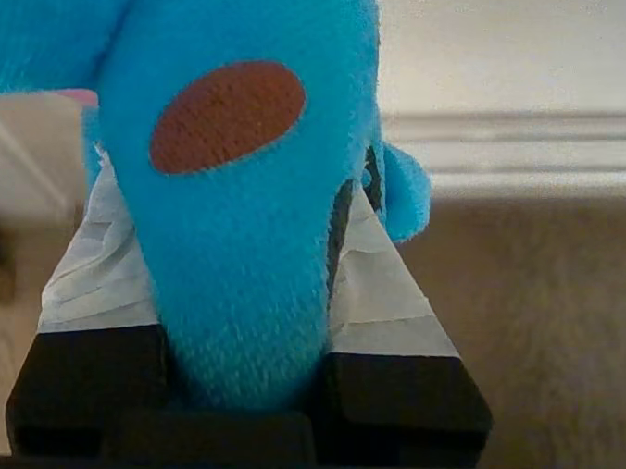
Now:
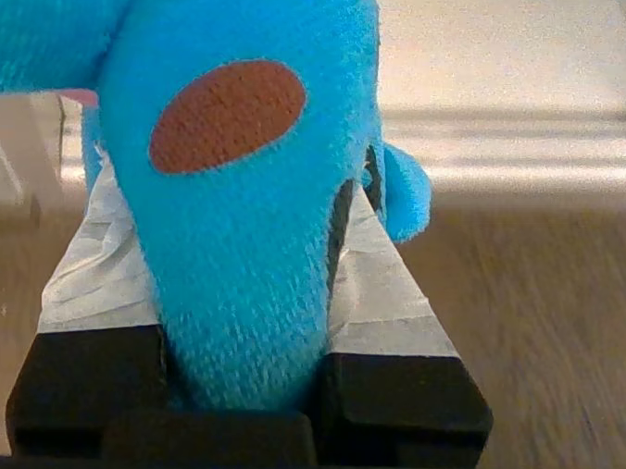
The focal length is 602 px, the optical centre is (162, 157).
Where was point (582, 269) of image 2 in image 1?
[617, 272]
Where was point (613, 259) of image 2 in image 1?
out of view
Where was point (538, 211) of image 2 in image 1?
[578, 211]
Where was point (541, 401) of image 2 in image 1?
[562, 401]
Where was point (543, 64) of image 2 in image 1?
[598, 59]
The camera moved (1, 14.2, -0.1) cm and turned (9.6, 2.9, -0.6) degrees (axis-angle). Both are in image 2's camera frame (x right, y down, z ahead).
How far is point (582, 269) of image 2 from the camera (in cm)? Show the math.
Match in image 1: (617, 272)
Lens distortion: too large to triangulate
Depth ≈ 78.0 cm
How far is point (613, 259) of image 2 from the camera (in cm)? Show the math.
Match in image 1: out of view, so can't triangulate
Depth ≈ 78.8 cm
